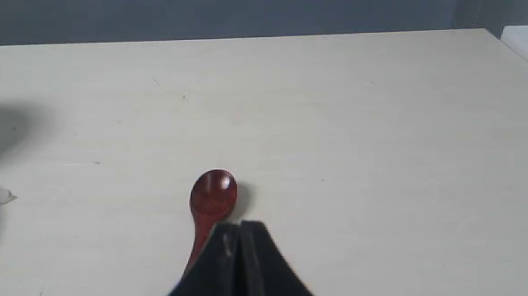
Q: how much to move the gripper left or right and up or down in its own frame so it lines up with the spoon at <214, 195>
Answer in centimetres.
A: You'd move 2.1 centimetres left and 10.1 centimetres down.
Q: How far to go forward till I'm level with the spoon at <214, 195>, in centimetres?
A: 22.1 centimetres ahead.
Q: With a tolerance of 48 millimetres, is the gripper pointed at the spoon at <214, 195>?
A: no
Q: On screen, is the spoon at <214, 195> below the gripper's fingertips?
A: No.
